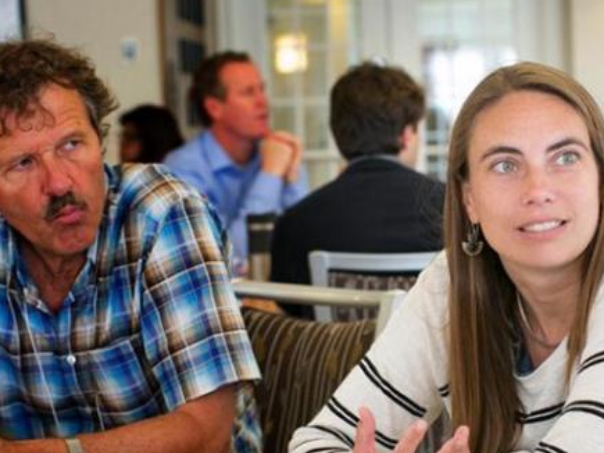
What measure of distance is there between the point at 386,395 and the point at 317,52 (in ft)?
21.1

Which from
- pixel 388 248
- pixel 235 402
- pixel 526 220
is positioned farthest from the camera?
pixel 388 248

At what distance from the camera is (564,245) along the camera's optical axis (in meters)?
1.76

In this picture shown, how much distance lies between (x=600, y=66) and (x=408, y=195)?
4458 millimetres

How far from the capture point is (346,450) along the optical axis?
1763mm

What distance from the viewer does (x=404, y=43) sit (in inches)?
321

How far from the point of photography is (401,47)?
26.8 ft

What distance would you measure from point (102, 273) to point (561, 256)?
814mm

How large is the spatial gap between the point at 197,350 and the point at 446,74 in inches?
247

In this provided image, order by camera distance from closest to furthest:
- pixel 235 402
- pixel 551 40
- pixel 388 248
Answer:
pixel 235 402 → pixel 388 248 → pixel 551 40

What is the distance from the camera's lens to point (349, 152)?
4.00 m

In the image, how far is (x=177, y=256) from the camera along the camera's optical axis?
218 centimetres

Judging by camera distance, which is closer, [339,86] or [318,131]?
[339,86]

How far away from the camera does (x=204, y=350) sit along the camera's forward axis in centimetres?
210

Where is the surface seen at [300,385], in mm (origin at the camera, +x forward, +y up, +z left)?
(2208, -264, 2)

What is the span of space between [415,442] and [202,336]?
75cm

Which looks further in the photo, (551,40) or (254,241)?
(551,40)

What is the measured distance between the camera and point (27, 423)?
2287mm

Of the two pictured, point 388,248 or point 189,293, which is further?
point 388,248

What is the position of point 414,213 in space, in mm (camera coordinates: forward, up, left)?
(3614, 36, -306)

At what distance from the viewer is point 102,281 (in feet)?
7.24

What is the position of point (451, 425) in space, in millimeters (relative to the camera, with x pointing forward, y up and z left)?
(1891, -286, -215)

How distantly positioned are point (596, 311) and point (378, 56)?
258 inches
